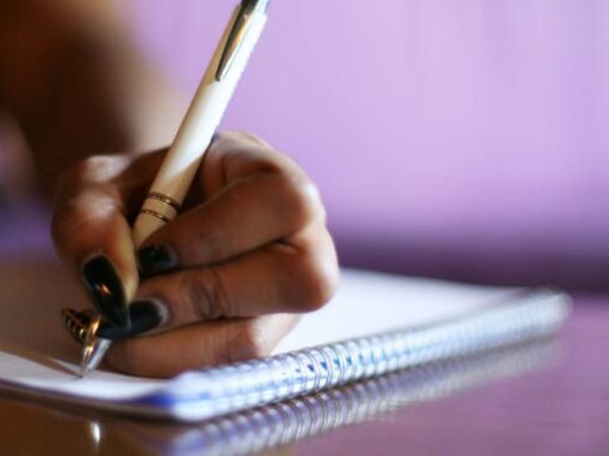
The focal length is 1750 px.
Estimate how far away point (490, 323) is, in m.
0.591
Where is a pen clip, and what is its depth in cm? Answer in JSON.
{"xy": [248, 15], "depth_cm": 53.9}
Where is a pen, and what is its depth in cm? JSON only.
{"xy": [197, 129], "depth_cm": 53.0}
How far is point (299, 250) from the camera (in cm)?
49.7
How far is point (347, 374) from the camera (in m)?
0.503
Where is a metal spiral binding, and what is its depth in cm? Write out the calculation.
Location: (381, 354)
Edges: (201, 401), (568, 306)
Size in pixels = sqrt((568 - 201)^2 + (401 - 306)^2) = 379 px
Actual size ≈ 11.2 cm
Distance = focal length * actual size / size in pixels = 1750 * 11.2 / 379 = 51.7 cm
